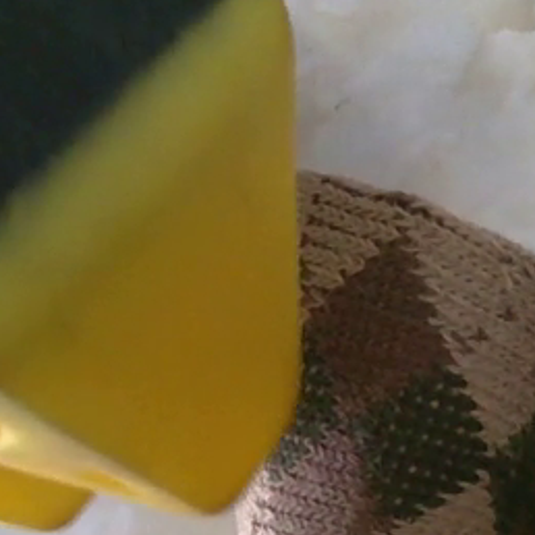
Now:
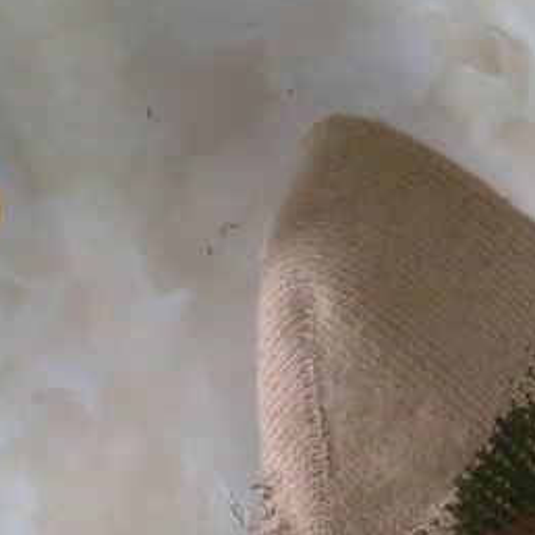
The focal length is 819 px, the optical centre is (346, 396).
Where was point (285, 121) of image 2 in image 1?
[333, 135]
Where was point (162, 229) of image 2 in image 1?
hidden
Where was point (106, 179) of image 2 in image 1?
hidden
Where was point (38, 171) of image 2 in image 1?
hidden
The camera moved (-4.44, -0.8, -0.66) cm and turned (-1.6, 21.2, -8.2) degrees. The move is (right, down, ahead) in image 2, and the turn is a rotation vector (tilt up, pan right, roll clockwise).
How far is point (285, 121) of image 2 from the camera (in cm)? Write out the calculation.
Match in image 1: (333, 135)
Lens distortion: small
With the camera's turn undone = (333, 135) rotated by (1.6, -21.2, 8.2) degrees = (57, 68)
Shift in x = 57 - 285 = -228 px
Pixels from centre = 57 - 346 = -289 px
Depth = (focal length * move right - pixels from centre * move ahead) / shift = (819 * (-4.44) - (-289) * (-0.66)) / (-228) = (-3636.36 - 190.74) / (-228) = -3827.1 / (-228) = 16.8 cm
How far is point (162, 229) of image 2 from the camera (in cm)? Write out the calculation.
Match in image 1: hidden, so can't triangulate
Estimated depth ~ 15.9 cm
